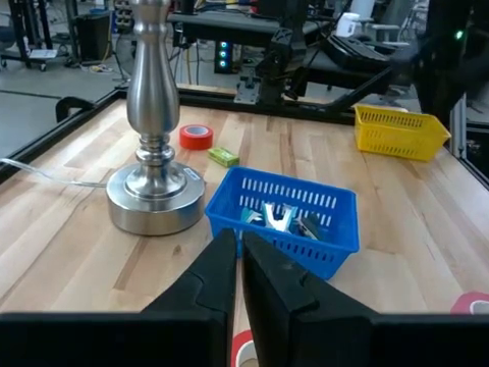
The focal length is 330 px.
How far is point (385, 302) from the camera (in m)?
0.324
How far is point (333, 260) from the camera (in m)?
0.321
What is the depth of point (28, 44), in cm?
359.6
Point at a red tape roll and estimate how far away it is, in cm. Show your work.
Location: (196, 134)
Endpoints: (179, 137), (212, 137)
Size in pixels = 212 - 179 = 33 px
True size ≈ 5.9 cm
Distance from the camera = focal length × true size / size in pixels = 330 × 5.9 / 33 = 59.0 cm
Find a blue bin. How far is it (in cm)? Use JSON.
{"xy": [252, 188], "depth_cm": 42.8}
